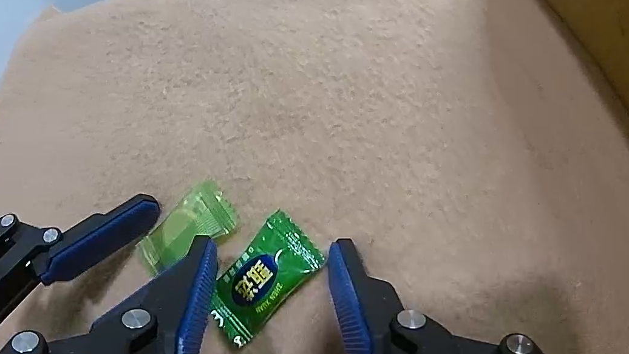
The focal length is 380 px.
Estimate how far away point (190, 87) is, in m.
0.18
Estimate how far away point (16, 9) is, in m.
0.26
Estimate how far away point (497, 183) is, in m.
0.12
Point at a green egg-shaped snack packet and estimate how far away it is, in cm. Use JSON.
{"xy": [203, 211], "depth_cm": 14.8}
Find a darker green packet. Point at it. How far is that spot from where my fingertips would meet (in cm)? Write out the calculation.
Where the fingertips would meet: pixel (272, 256), depth ≈ 12.9 cm
Darker green packet: pixel (281, 256), depth ≈ 12.9 cm
Ahead = object depth - fingertip depth = 12.9 - 12.9 = 0.0 cm
Right of the fingertips ≈ 0.3 cm
Down from the fingertips ≈ 0.0 cm
Distance = sqrt(ahead^2 + right^2 + down^2) = sqrt(0.0^2 + 0.3^2 + 0.0^2) = 0.3 cm
